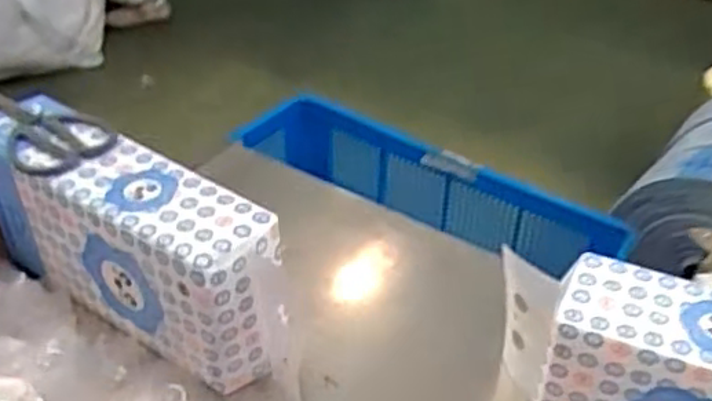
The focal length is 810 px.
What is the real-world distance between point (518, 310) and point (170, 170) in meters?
0.333

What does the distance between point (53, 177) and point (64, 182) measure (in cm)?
1.3

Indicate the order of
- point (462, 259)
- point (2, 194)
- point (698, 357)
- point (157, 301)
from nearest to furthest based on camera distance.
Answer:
point (698, 357), point (157, 301), point (2, 194), point (462, 259)

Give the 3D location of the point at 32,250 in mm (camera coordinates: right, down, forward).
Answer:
(-312, 50, 810)

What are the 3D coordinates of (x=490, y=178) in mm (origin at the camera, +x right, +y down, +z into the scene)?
(261, -41, 1542)

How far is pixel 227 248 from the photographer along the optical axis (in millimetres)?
653

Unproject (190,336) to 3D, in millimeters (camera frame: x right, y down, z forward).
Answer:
(-141, 118, 701)

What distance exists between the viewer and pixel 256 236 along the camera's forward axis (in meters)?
0.669

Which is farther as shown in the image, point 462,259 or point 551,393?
point 462,259

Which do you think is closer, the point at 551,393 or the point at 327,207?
the point at 551,393

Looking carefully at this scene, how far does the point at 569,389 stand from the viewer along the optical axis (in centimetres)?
63.0

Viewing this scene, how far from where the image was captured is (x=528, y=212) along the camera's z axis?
60.30 inches

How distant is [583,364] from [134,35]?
99.04 inches

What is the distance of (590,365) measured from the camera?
60.5cm

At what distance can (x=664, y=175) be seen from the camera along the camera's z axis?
5.576ft

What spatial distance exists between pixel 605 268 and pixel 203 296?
1.074 ft

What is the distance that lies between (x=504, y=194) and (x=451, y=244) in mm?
637

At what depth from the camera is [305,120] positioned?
5.675 ft

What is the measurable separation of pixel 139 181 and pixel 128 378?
7.13 inches

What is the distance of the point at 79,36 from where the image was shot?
2585mm

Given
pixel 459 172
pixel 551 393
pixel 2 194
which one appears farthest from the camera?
pixel 459 172

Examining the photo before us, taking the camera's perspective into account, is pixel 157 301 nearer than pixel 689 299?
No

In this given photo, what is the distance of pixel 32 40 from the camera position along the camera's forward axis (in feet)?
8.614
